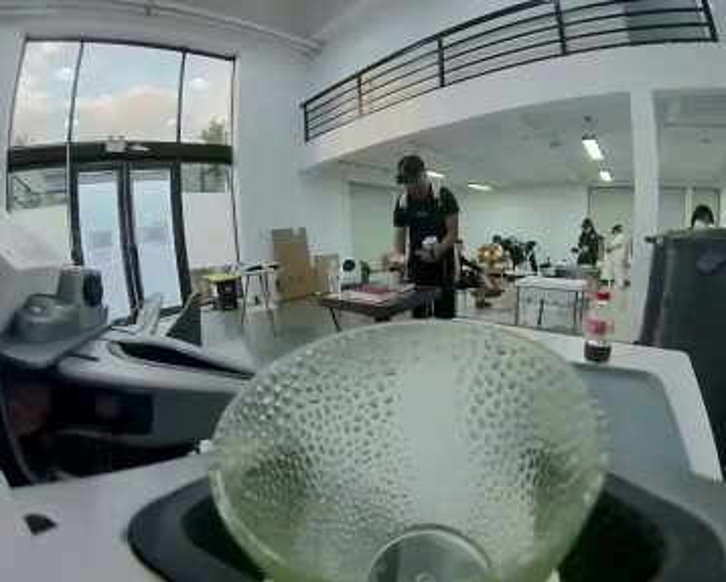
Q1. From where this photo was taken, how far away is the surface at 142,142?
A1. Around 4.08 m.

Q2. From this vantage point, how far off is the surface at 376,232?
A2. Around 6.97 m.

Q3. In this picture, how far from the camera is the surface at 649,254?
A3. Around 1.95 m.

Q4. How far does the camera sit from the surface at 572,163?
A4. Around 4.46 m.

